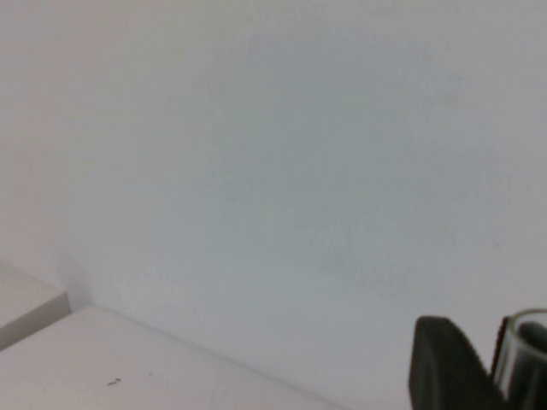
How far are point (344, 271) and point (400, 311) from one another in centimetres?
4.3

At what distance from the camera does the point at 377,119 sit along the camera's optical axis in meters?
0.299

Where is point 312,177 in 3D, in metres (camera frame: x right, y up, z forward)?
(0.030, 0.022, 0.337)

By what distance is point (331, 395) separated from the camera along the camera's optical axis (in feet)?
1.295

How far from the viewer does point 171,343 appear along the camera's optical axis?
477 mm

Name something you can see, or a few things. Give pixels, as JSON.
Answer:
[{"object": "clear test tube", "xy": [526, 352]}]

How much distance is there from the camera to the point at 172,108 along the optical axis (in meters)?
0.378

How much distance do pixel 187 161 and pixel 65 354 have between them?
22.5 cm

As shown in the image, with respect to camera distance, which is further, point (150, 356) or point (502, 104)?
point (150, 356)

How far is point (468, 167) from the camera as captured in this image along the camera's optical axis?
28.0 centimetres

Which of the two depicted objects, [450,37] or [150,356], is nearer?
[450,37]

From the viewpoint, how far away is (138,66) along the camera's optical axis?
15.25 inches

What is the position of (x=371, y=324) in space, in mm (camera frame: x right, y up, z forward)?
(70, -76, 348)

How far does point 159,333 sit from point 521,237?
338 millimetres

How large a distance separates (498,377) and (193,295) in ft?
1.163

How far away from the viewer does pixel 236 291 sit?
0.413 metres

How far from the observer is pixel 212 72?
1.149ft

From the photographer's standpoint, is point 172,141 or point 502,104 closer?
point 502,104
